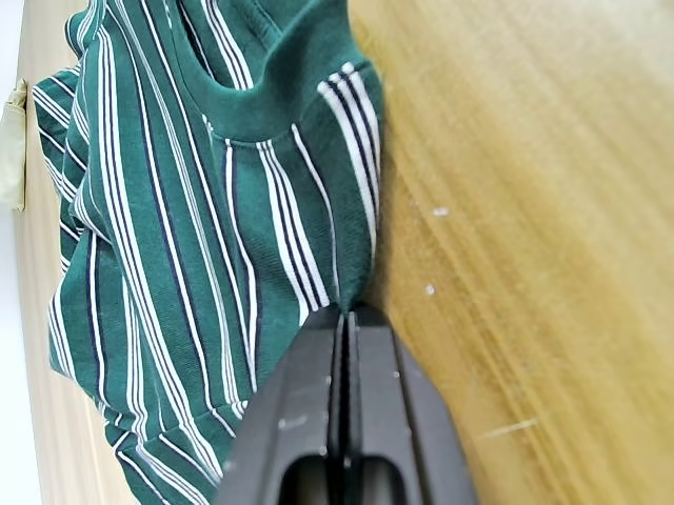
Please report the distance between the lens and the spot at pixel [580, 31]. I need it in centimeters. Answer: 6.3 centimeters
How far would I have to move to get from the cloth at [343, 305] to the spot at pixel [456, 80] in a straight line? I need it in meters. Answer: 0.064 meters
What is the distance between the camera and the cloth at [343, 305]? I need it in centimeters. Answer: 9.0 centimeters
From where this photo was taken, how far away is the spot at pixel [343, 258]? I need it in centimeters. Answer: 8.9 centimeters
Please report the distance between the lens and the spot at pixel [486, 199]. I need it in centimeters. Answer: 7.5 centimeters
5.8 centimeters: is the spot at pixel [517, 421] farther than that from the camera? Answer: yes
